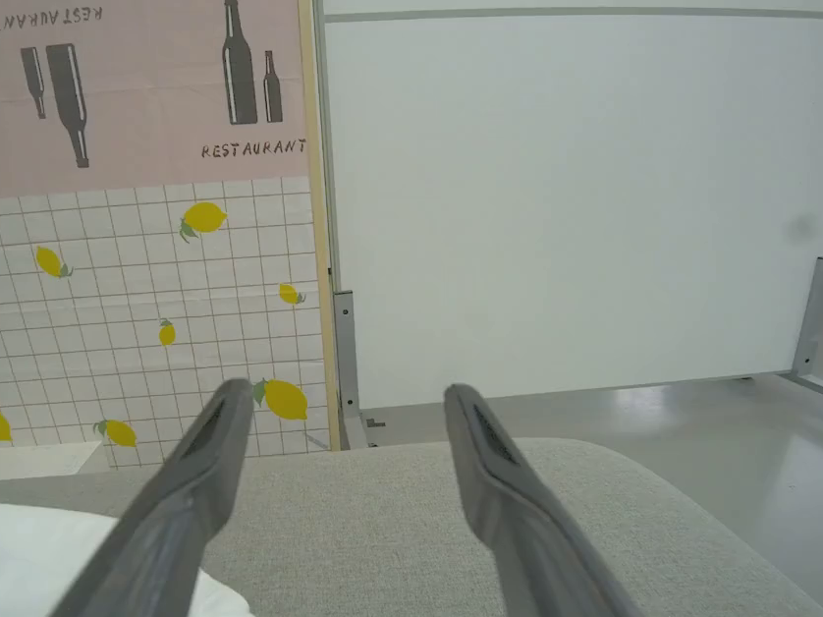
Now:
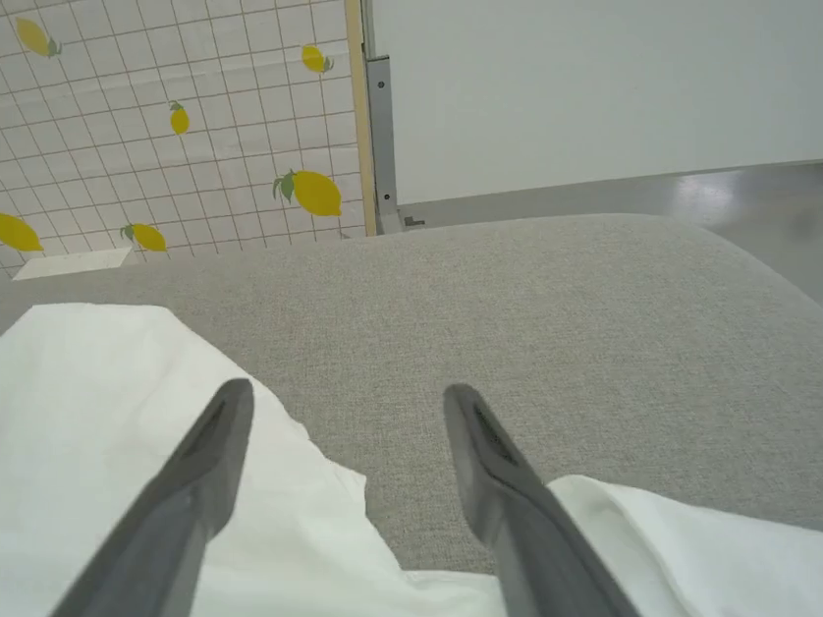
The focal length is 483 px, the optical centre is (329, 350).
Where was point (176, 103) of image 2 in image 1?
[166, 320]
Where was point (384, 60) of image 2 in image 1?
[348, 294]
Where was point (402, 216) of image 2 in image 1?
[364, 419]
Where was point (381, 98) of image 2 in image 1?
[345, 323]
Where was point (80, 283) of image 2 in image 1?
[56, 492]
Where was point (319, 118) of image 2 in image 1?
[291, 338]
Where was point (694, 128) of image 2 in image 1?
[611, 352]
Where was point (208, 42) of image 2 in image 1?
[200, 276]
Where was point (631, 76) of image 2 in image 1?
[552, 311]
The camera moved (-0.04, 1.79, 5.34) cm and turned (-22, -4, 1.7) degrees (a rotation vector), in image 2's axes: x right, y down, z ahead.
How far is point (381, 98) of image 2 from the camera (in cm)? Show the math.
In image 1: (345, 323)
Lens distortion: small
With the camera's turn undone = (345, 323) rotated by (22, 4, -1.7) degrees = (379, 121)
Disparity in y = 121 - 98 = 23 px
Pixels from centre = 121 - 350 = -229 px
Depth = (focal length * move down - pixels from centre * move ahead) / disparity = (483 * 1.79 - (-229) * 5.34) / 23 = (864.57 - (-1222.86)) / 23 = 2087.43 / 23 = 90.8 cm
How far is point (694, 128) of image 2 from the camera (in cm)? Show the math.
In image 1: (611, 352)
Lens distortion: too large to triangulate
Depth by eye ~ 94.7 cm
